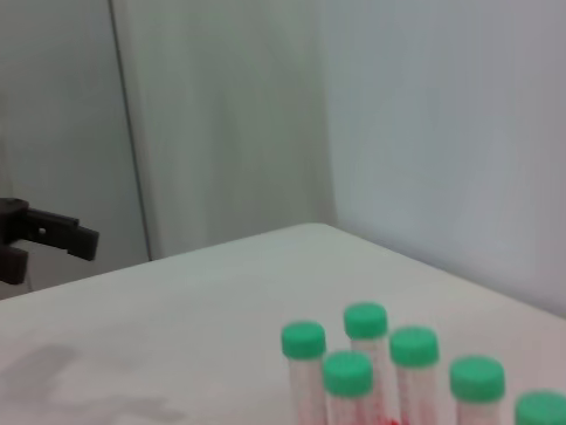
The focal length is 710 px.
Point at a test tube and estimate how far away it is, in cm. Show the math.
Pixel: (414, 345)
Edges: (398, 375), (435, 375)
Size in pixels = 435 - 398 = 37 px
True size ~ 1.6 cm
Depth = focal length * true size / size in pixels = 710 * 1.6 / 37 = 30.7 cm
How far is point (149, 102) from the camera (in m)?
1.809
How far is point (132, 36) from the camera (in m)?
1.818
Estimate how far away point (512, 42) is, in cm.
58.7
